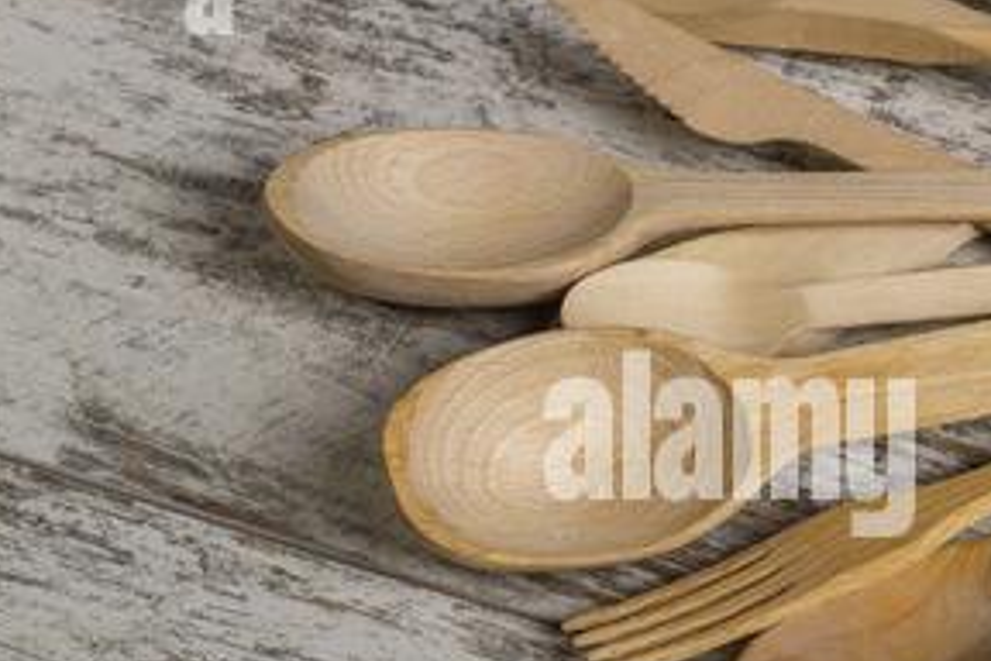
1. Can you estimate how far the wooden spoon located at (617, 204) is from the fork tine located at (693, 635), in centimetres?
around 13.0cm
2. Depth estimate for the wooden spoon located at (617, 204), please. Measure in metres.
around 0.868m
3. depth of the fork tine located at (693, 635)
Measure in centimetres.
around 78.4cm
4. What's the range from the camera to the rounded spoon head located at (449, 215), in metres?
around 0.865m
